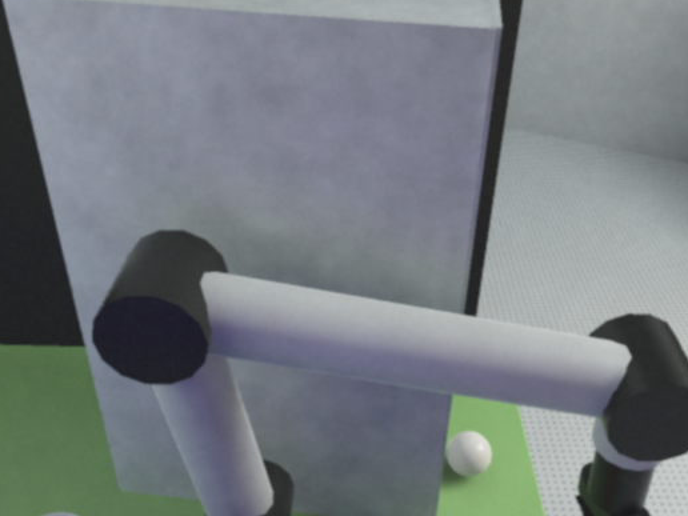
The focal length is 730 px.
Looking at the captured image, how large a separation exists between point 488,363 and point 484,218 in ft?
2.62

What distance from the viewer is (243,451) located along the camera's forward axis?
2.145 feet

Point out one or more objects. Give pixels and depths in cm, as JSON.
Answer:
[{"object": "ball", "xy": [468, 454], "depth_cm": 89.2}]

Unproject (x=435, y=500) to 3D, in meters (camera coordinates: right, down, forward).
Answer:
(0.106, 0.281, 0.833)

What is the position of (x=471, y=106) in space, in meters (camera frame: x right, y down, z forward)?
(0.101, -0.120, 0.576)

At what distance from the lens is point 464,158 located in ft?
1.97

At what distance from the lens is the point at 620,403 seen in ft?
1.87

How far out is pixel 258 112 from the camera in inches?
23.89

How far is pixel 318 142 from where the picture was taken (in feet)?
2.01

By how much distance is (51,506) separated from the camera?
0.88 m

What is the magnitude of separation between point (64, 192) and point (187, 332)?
224mm

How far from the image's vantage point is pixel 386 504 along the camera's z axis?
2.768ft

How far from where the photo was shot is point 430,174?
61.2cm

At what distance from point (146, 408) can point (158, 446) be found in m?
0.06

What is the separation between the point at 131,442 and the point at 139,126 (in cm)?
39.9
